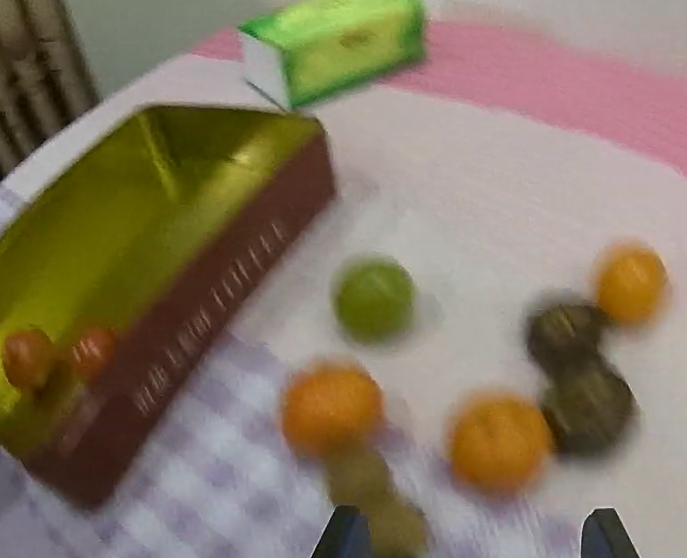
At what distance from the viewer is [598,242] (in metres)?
0.277

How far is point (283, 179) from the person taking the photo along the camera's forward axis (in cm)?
28.7

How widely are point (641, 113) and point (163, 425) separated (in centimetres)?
38.2

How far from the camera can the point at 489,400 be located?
0.193m

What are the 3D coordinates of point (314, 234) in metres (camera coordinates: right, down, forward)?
(-0.018, -0.026, 0.321)

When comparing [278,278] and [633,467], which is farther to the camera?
[278,278]

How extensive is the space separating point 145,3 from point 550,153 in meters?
0.814

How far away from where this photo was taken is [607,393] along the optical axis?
0.190 m

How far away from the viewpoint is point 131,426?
0.752 feet

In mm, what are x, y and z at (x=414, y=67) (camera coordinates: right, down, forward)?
(53, -188, 457)

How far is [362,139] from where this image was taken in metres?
0.385

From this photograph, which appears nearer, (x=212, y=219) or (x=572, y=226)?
(x=572, y=226)

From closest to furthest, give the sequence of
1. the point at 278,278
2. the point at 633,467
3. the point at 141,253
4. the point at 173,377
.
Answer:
the point at 633,467 → the point at 173,377 → the point at 278,278 → the point at 141,253

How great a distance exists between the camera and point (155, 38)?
0.892 metres

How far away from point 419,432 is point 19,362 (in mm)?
224

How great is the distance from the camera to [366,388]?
0.684ft

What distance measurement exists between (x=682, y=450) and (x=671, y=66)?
0.364 metres
